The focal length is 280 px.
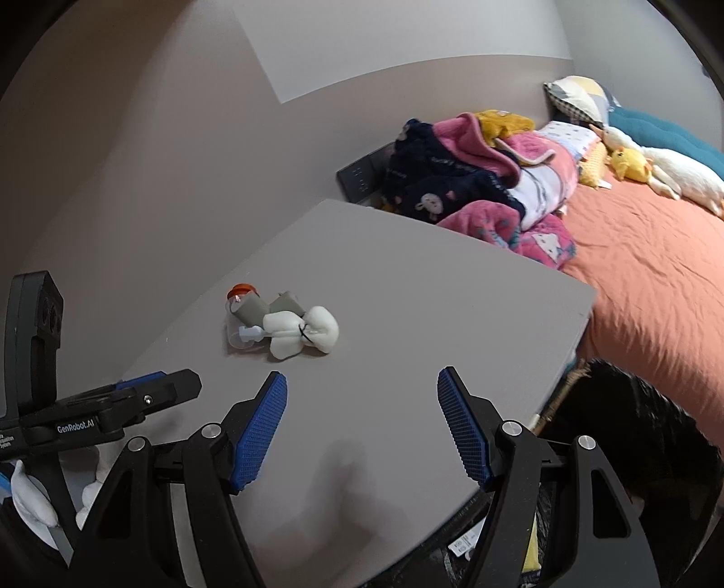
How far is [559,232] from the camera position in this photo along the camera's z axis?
0.501 m

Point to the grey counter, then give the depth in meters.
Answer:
[407, 290], 0.287 meters

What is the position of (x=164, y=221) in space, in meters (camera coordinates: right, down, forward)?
(-0.330, -0.138, 0.358)

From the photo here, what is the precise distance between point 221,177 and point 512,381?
19.37 inches

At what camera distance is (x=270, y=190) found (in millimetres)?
456

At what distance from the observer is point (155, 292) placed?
0.393 meters

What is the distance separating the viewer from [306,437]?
0.694 ft

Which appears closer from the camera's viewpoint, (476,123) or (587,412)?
(587,412)

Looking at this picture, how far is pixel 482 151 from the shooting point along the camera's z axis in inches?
15.21

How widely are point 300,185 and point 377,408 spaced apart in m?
0.436

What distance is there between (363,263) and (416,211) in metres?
0.211

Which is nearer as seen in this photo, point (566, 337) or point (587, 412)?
point (566, 337)

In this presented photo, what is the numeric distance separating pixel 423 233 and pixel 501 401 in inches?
9.20

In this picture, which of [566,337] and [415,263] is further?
[415,263]

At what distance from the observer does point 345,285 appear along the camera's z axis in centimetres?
32.7

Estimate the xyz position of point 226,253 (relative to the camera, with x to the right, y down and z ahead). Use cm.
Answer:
(-24.9, -9.2, 45.6)

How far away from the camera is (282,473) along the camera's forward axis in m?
0.193

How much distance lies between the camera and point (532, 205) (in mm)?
488
